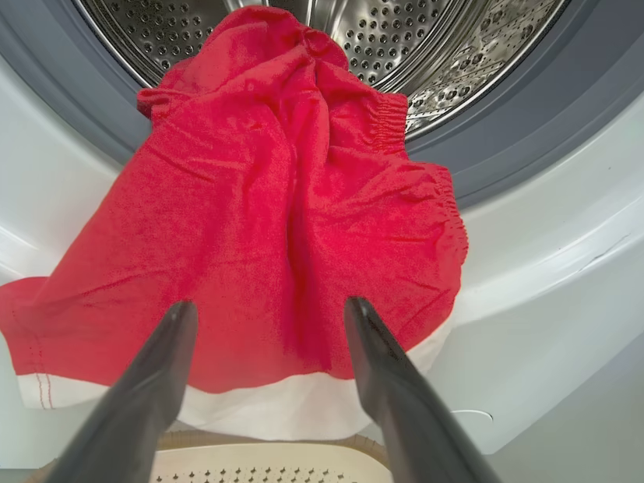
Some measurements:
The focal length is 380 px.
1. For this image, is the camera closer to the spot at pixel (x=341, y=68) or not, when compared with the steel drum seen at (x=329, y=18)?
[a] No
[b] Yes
b
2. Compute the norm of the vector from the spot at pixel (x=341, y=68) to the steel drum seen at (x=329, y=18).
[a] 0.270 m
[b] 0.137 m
a
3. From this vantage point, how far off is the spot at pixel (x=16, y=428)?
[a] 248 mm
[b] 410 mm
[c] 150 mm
a
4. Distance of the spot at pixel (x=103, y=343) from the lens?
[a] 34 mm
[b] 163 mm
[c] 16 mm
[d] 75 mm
b
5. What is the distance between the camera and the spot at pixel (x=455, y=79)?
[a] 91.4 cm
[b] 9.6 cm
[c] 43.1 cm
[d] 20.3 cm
c
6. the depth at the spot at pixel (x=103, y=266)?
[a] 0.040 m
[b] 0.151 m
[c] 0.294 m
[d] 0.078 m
b
